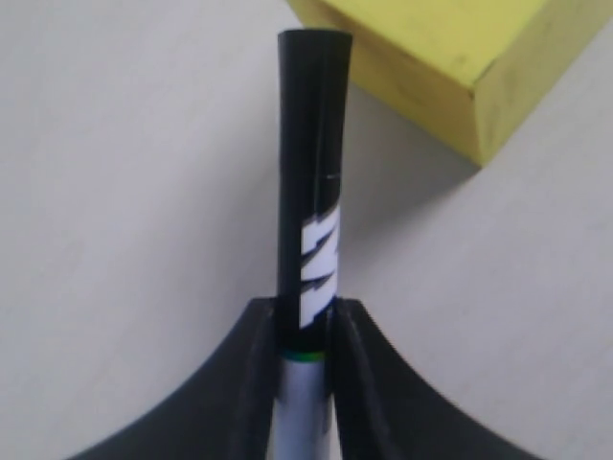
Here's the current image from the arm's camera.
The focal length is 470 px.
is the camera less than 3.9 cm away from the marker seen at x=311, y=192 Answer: No
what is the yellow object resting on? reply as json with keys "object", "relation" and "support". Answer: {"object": "yellow block-shaped object", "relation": "on", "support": "light grey surface"}
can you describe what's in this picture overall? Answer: a black marker-like object with white markings and a pale lower end is seen up close, with dark gripper fingers around its lower part. a yellow block-shaped object sits on a plain light grey surface near the top right. the view is a bit blurry.
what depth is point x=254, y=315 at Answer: About 10.3 cm.
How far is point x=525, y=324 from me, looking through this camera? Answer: It's 12.4 cm away.
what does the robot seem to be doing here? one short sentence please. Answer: it seems to be gripping or picking up a marker.
